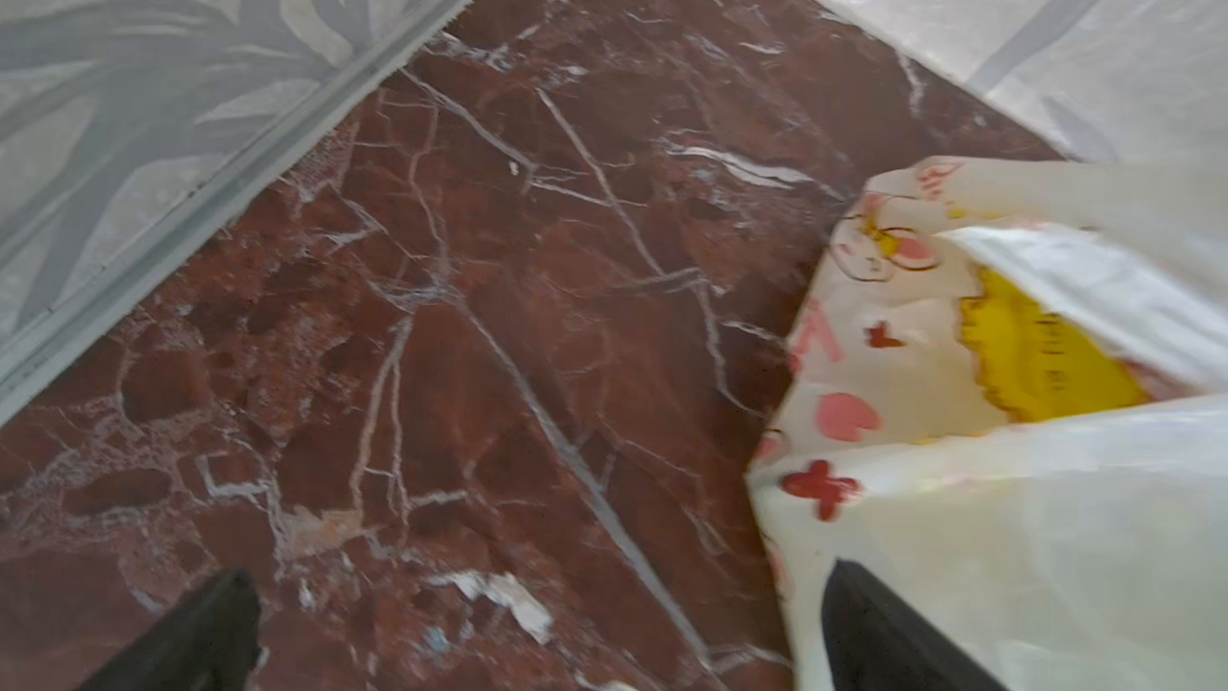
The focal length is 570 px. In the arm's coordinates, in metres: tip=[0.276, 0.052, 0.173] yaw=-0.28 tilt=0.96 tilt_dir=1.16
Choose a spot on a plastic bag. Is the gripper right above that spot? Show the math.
Plastic bag: at (1057, 433)
Where the gripper would land: (465, 594)
Offset right in the picture ≈ 0.170 m
Offset up in the picture ≈ 0.039 m
Picture right, in the arm's axes = (cos(yaw), sin(yaw)) = (cos(-0.28), sin(-0.28)) = (0.961, -0.276)
Picture up, in the arm's axes = (-sin(yaw), cos(yaw)) = (0.276, 0.961)
Move = offset right × picture right + offset up × picture up = 0.170 × (0.961, -0.276) + 0.039 × (0.276, 0.961) = (0.174, -0.009) m
New position = tip + move = (0.276, 0.052) + (0.174, -0.009) = (0.450, 0.043) m
Length of the move = √(0.174² + (-0.009)²) = 0.174 m
Lined up (within 0.02 m)? 0.174 ≥ 0.02, so no
